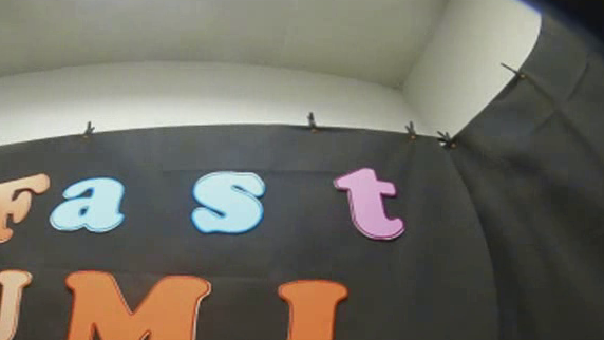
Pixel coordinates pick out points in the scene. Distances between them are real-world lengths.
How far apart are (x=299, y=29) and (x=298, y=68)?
0.290 m

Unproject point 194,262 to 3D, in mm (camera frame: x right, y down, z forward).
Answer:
(-214, 213, 649)

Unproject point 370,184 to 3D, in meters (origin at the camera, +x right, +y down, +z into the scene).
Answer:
(0.164, 0.031, 0.829)

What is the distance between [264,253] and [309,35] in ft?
4.698

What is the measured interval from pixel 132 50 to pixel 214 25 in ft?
1.399

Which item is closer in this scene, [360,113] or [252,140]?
[252,140]

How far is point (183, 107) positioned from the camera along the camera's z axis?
4.736 ft

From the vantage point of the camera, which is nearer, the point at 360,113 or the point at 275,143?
the point at 275,143

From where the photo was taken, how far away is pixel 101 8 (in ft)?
4.117

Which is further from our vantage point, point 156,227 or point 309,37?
point 309,37

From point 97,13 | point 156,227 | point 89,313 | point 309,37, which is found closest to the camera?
point 89,313

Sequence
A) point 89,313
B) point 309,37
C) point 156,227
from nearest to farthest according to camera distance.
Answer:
point 89,313 → point 156,227 → point 309,37

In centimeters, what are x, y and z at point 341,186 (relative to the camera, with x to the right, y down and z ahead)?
(9.2, 3.9, 80.7)

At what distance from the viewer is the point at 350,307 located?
65.7 cm

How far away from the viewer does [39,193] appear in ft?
2.248

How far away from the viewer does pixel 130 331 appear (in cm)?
53.5

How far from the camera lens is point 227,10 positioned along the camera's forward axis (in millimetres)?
1473

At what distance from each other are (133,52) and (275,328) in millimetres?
1586

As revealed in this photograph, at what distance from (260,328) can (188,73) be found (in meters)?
1.415

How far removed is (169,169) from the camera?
772 mm

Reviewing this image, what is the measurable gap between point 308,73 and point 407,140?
1063 mm

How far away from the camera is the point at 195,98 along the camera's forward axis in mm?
1496

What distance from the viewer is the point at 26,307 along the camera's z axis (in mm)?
512
